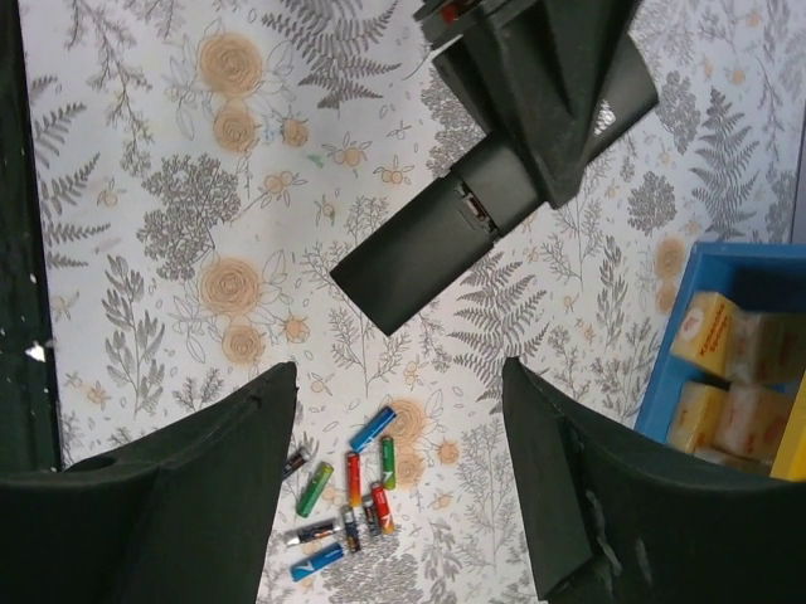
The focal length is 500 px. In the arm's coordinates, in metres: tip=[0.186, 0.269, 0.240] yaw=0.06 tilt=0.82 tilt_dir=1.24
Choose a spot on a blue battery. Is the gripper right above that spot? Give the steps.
Blue battery: pixel (382, 420)
Spot straight below the gripper: (285, 298)
Offset right in the picture ≈ 0.071 m
Offset up in the picture ≈ -0.099 m
Picture right, in the arm's axes = (cos(yaw), sin(yaw)) = (cos(0.06), sin(0.06)) = (0.998, 0.060)
Picture up, in the arm's axes = (-sin(yaw), cos(yaw)) = (-0.060, 0.998)
Move = offset right · picture right + offset up · picture up = 0.071 · (0.998, 0.060) + (-0.099) · (-0.060, 0.998) = (0.077, -0.095) m
New position = tip + move = (0.186, 0.269) + (0.077, -0.095) = (0.263, 0.174) m
Distance to move = √(0.077² + (-0.095)²) = 0.122 m
Lined up (within 0.02 m)? 0.122 ≥ 0.02, so no
